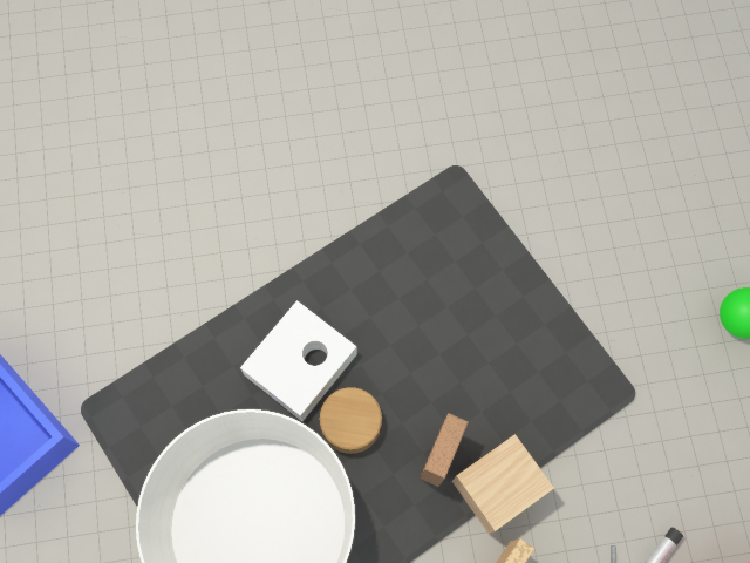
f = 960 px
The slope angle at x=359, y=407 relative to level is 0 deg.
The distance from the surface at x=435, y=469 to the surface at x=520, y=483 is 3 inches.
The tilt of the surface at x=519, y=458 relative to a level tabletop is 0 deg.
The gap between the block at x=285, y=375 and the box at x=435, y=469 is 3 inches.
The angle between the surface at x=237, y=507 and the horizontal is 0 deg.
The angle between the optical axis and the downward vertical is 18 deg.
